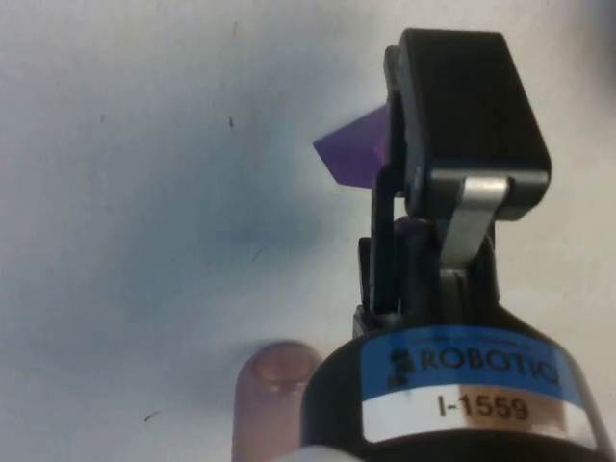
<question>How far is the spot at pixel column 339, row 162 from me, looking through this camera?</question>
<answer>It's about 28.2 cm away.</answer>
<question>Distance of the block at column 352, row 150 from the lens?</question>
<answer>I'd say 26.6 cm.</answer>
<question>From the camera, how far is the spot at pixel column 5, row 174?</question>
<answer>Looks like 28.4 cm.</answer>
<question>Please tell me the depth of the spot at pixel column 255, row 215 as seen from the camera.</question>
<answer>31.1 cm from the camera.</answer>
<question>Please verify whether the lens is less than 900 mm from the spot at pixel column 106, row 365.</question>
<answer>yes</answer>
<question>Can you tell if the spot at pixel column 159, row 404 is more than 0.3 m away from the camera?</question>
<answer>yes</answer>
